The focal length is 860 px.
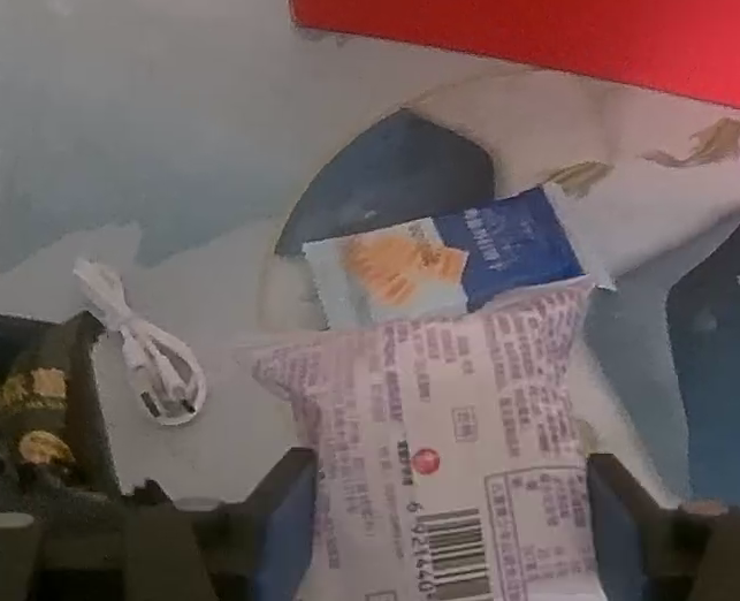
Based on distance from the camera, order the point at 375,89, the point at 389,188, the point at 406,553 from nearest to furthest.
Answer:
the point at 406,553, the point at 389,188, the point at 375,89

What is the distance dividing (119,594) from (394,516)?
0.179 ft

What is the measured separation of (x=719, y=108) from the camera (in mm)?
341

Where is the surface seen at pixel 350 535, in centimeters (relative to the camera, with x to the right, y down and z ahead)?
(-0.4, 3.7, 13.3)

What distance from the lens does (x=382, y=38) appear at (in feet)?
1.284

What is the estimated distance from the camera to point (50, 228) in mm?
333

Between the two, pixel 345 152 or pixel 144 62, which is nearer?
pixel 345 152

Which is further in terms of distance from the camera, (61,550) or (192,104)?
(192,104)

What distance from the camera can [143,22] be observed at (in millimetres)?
425

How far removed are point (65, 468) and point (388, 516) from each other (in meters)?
0.077

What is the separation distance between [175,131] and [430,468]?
268 mm

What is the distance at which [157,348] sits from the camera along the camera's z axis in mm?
278

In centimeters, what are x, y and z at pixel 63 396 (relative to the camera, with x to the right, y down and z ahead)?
(-6.8, 2.2, 18.1)

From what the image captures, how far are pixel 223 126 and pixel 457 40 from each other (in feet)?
0.367

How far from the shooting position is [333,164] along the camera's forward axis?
339 mm

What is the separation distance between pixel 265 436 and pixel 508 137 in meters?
0.159

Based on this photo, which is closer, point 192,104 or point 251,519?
point 251,519

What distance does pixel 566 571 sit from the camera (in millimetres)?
124

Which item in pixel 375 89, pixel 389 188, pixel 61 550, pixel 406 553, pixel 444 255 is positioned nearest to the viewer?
pixel 61 550

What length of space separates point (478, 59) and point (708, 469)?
0.218 metres

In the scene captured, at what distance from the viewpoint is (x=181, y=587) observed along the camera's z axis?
77 mm

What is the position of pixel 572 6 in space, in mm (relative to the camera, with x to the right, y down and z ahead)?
(83, -122, 334)

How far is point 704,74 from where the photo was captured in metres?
0.332
